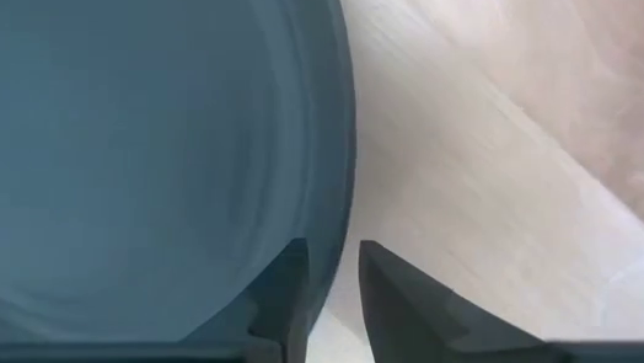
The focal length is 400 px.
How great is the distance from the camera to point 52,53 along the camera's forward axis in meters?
0.13

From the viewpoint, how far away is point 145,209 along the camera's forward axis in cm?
12.8

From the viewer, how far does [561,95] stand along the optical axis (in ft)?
0.39

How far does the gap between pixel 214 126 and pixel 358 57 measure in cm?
5.0

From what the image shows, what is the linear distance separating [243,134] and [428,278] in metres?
0.07

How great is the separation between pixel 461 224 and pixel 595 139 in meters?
0.04

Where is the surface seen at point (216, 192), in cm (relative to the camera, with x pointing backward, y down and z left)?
(-12.5, 0.4, 3.3)

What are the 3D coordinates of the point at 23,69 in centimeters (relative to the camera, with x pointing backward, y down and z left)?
(-12.8, -3.7, 9.9)

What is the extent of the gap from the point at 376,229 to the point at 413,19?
0.220 ft

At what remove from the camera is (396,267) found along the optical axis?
8.4cm

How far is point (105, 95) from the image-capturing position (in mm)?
126

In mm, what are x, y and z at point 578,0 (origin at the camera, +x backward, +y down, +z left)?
(-113, -49, -70)

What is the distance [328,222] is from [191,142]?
50 millimetres

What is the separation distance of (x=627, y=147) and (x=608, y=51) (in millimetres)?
28

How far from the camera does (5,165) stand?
5.23 inches

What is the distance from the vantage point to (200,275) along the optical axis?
0.422 ft

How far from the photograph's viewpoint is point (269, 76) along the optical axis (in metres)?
0.12

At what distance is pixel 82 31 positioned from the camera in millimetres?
124
